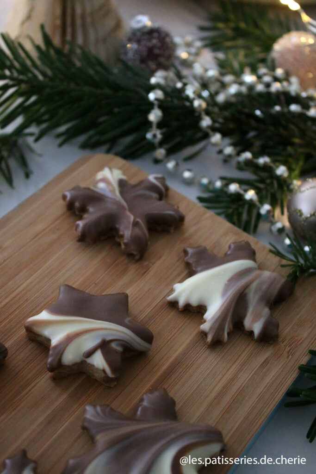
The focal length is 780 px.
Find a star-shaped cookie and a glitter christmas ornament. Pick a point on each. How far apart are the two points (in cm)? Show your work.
Star-shaped cookie: pixel (88, 334), depth ~ 35.0 cm
Glitter christmas ornament: pixel (149, 47), depth ~ 46.8 cm
Difference in the image plane ~ 15.9 cm
Depth difference = 46.8 - 35.0 = 11.8 cm
Total distance = sqrt(difference in the image plane**2 + depth difference**2) = sqrt(15.9**2 + 11.8**2) = 19.8 cm
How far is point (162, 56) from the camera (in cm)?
47.5
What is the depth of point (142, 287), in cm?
38.4
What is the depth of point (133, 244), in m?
0.387
